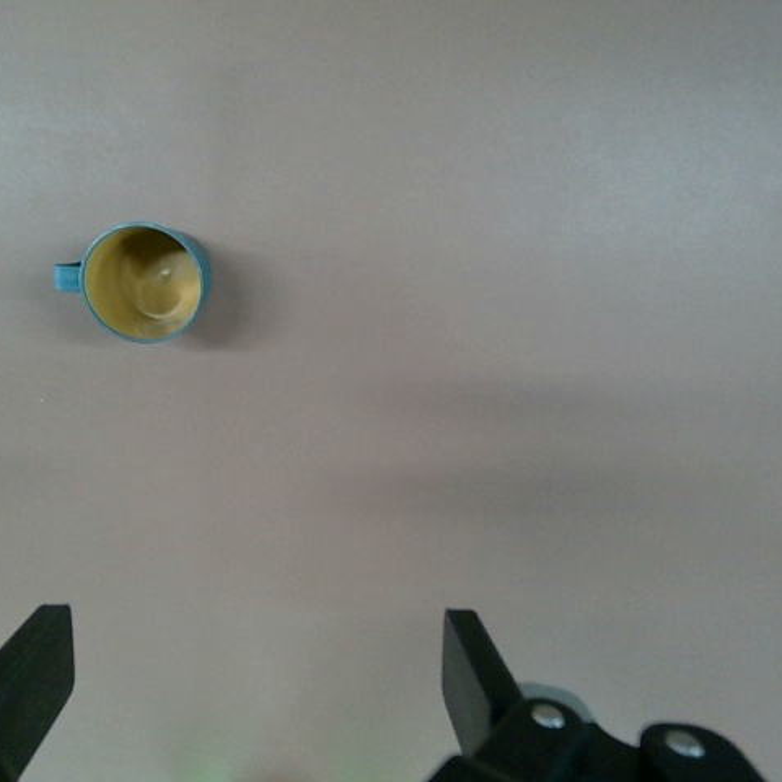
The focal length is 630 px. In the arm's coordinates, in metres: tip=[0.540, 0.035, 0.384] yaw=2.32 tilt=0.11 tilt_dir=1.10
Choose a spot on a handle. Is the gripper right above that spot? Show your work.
Handle: pixel (67, 272)
Where the gripper would land: (272, 366)
Error right in the image ≈ -0.139 m
Error up in the image ≈ 0.083 m
Image right, in the arm's axes = (cos(yaw), sin(yaw)) = (cos(2.32), sin(2.32)) = (-0.681, 0.732)
Image up, in the arm's axes = (-sin(yaw), cos(yaw)) = (-0.732, -0.681)
Move = error right × image right + error up × image up = -0.139 × (-0.681, 0.732) + 0.083 × (-0.732, -0.681) = (0.034, -0.158) m
Target = tip + move = (0.540, 0.035) + (0.034, -0.158) = (0.574, -0.123) m
Length of the move = √(0.034² + (-0.158)²) = 0.162 m
Lined up (within 0.02 m)? 0.162 ≥ 0.02, so no
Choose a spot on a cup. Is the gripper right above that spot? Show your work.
Cup: pixel (140, 277)
Where the gripper would land: (272, 366)
Error right in the image ≈ -0.107 m
Error up in the image ≈ 0.076 m
Image right, in the arm's axes = (cos(yaw), sin(yaw)) = (cos(2.32), sin(2.32)) = (-0.681, 0.732)
Image up, in the arm's axes = (-sin(yaw), cos(yaw)) = (-0.732, -0.681)
Move = error right × image right + error up × image up = -0.107 × (-0.681, 0.732) + 0.076 × (-0.732, -0.681) = (0.017, -0.130) m
Target = tip + move = (0.540, 0.035) + (0.017, -0.130) = (0.557, -0.095) m
Length of the move = √(0.017² + (-0.130)²) = 0.131 m
Lined up (within 0.02 m)? 0.131 ≥ 0.02, so no
